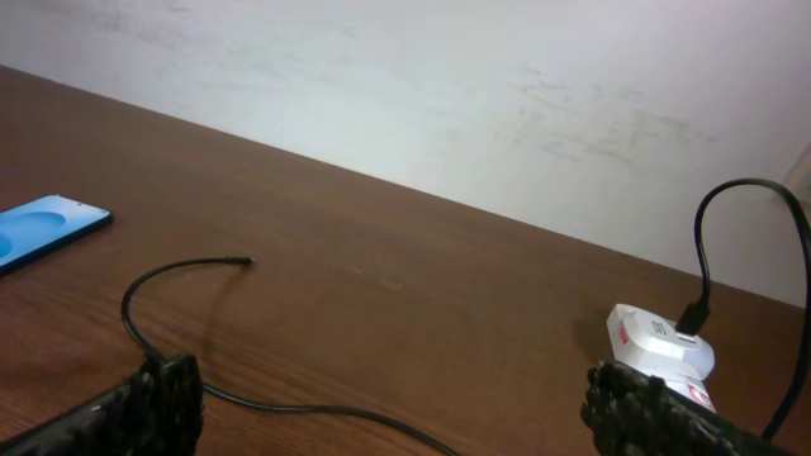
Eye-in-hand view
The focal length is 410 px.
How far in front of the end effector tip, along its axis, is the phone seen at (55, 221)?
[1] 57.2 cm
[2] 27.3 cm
[2]
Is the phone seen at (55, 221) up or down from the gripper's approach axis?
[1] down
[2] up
[1]
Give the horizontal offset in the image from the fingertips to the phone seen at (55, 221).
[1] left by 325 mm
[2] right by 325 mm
[1]
